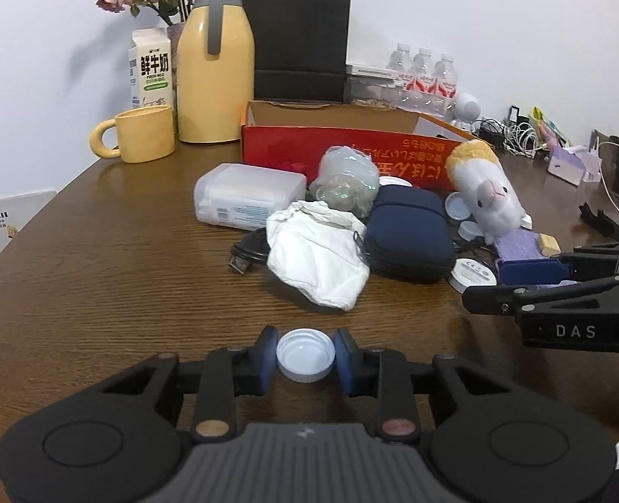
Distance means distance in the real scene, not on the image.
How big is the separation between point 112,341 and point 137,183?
0.264m

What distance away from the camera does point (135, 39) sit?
17.28 inches

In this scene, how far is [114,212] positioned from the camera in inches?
11.42

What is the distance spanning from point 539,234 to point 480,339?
200 mm

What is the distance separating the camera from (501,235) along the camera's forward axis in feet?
0.816

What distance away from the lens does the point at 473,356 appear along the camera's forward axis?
0.546 ft

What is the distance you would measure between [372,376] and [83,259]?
24.7cm

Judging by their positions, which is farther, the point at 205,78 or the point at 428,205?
the point at 205,78

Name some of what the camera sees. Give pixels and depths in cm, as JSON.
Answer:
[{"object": "white wall", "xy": [501, 24], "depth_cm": 61.0}]

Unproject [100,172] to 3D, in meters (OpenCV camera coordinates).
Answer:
(-0.315, -0.121, 0.396)

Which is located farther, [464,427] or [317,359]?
[317,359]

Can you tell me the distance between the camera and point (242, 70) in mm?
460

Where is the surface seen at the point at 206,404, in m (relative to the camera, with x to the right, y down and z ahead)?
(-0.025, 0.037, 0.068)

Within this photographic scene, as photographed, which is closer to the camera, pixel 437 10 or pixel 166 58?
pixel 166 58

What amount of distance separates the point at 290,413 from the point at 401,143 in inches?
12.13

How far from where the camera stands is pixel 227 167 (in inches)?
10.74

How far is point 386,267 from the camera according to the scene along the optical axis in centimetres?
21.9

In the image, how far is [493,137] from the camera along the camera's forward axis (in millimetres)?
728
